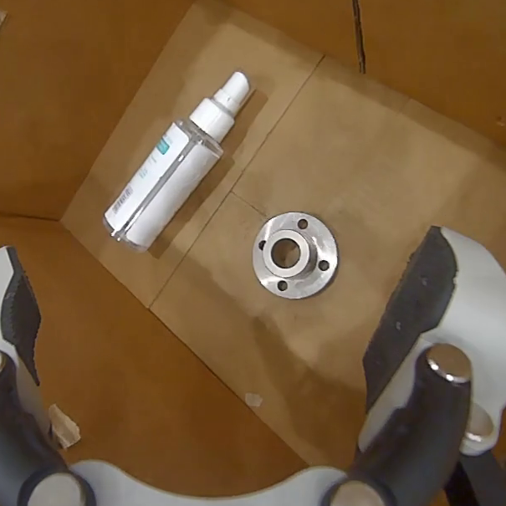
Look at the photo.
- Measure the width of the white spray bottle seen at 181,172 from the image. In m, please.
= 0.038
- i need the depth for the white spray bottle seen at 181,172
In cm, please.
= 26.1
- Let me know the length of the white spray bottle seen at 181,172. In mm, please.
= 138
